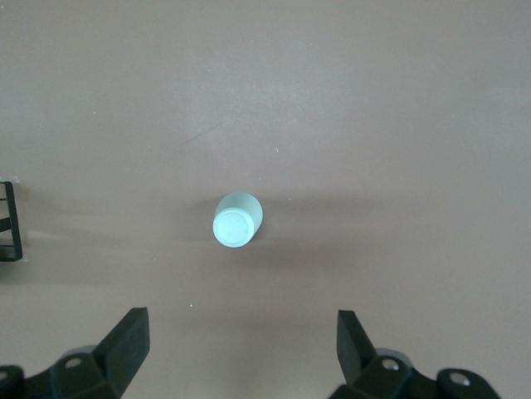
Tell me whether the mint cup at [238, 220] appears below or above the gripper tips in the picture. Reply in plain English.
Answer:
In the picture, the mint cup at [238, 220] is above the gripper tips.
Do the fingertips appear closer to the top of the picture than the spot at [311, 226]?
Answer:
No.
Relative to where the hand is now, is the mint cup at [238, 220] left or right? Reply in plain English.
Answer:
In this image, the mint cup at [238, 220] sits on the gripper's left.
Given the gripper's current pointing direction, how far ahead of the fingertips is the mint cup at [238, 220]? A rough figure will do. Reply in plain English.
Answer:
The forward distance from the fingertips along the gripper's pointing direction to the mint cup at [238, 220] is 11 inches.
